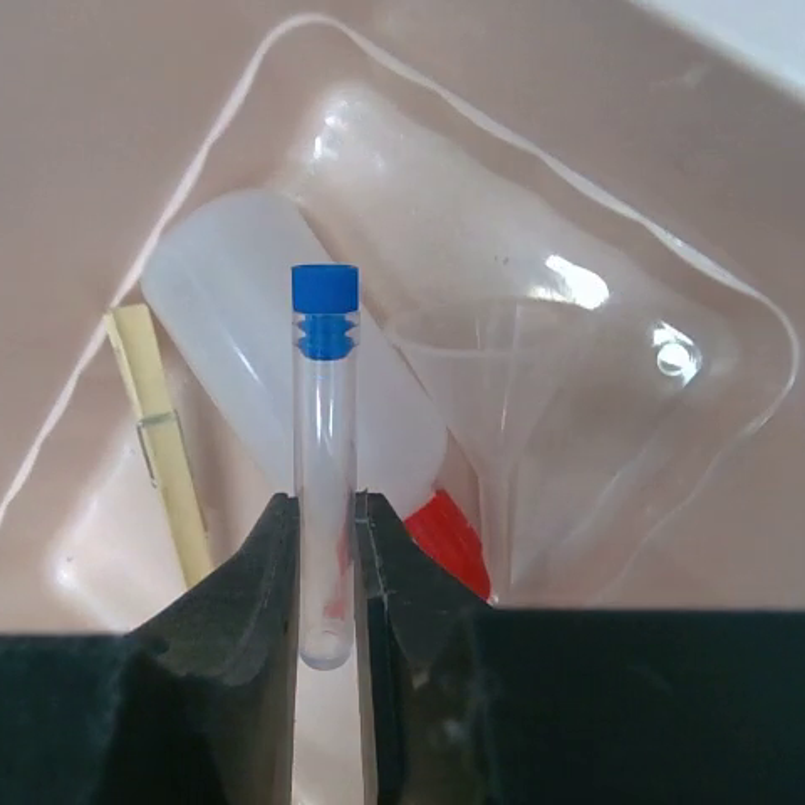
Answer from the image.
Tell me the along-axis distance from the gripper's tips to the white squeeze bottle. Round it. 9 cm.
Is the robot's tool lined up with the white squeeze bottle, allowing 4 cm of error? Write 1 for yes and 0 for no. 1
